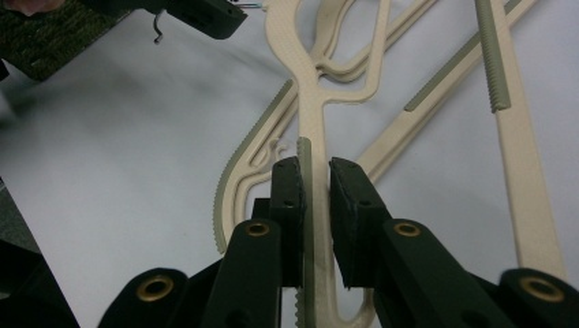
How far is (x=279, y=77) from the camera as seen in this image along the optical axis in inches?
8.59

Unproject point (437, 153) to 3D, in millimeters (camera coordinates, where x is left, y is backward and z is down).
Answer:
(-86, -171, -6)

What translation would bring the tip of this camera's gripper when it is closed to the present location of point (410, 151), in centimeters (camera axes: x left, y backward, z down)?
(-6.3, -6.2, -1.4)

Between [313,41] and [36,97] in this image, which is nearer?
[313,41]

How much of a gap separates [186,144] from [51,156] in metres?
0.114

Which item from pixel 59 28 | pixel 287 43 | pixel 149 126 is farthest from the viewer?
pixel 59 28

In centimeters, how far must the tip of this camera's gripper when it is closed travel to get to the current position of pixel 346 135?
8.3

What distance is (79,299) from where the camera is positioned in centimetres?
17.5

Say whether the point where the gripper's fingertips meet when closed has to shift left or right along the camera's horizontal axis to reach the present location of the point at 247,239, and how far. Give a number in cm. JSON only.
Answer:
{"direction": "left", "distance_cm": 1.8}

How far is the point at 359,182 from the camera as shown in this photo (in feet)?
0.274

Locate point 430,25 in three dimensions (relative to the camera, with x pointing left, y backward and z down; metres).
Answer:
(-0.101, -0.211, -0.099)

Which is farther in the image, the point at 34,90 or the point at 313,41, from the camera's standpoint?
the point at 34,90

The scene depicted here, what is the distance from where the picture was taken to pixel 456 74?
0.598ft

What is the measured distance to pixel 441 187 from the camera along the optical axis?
16.2 centimetres

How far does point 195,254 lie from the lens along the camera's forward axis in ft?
0.568

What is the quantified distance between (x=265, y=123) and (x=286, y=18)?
0.213 feet

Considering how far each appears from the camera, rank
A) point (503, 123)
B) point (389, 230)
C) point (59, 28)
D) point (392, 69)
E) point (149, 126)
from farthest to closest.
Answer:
point (59, 28) → point (149, 126) → point (392, 69) → point (503, 123) → point (389, 230)

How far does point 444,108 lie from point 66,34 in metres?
0.311

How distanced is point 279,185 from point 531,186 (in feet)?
0.264

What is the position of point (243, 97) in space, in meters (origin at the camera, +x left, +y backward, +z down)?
(0.033, -0.216, -0.048)

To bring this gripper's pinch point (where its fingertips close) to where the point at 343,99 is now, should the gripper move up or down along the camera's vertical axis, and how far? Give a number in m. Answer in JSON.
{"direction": "up", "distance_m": 0.038}

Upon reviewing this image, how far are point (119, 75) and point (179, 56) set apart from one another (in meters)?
0.056

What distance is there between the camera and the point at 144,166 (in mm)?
207

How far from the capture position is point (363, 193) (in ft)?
0.255

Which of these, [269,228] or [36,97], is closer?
[269,228]

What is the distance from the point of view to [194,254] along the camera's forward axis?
0.569ft

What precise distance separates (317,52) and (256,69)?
0.157 ft
